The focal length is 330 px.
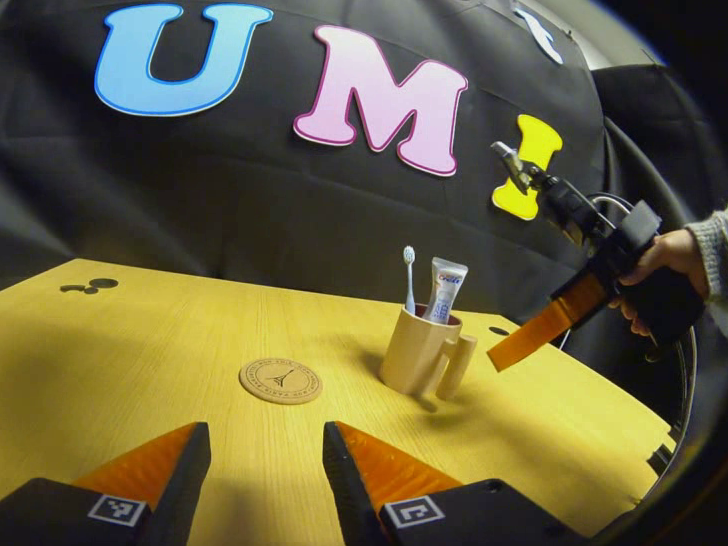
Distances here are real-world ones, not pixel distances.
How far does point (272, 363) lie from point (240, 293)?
0.266 meters

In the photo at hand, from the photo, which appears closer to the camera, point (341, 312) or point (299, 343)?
point (299, 343)

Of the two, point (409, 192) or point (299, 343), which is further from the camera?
point (409, 192)

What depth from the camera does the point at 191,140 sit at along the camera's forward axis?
17.93 inches

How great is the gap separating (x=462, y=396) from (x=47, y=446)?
46.4 cm

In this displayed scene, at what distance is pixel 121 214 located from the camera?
0.478 metres

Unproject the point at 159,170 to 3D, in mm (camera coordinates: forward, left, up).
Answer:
(464, 350, 221)

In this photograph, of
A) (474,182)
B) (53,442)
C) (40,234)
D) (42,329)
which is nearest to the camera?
(53,442)

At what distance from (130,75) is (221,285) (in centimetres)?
50.9

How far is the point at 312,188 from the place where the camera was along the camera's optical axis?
1.892ft

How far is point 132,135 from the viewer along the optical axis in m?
0.406

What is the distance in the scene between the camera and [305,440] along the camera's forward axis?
0.806 feet

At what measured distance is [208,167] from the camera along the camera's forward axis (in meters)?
0.494

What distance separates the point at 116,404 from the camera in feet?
0.645

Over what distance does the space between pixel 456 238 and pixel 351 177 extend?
11.54 inches

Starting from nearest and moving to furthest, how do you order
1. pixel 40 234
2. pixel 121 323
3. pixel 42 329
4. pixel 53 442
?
1. pixel 53 442
2. pixel 42 329
3. pixel 121 323
4. pixel 40 234

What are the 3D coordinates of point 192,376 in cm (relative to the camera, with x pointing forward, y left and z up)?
(28.5, 17.5, -12.5)

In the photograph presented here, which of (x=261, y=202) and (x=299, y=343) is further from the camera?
(x=261, y=202)

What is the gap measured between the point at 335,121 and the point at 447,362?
483 mm

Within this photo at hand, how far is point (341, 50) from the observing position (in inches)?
18.84

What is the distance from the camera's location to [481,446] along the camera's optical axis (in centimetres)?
29.4

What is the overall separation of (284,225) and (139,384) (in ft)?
1.421

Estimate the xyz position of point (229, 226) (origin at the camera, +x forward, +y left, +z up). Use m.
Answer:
(0.568, 0.252, 0.105)
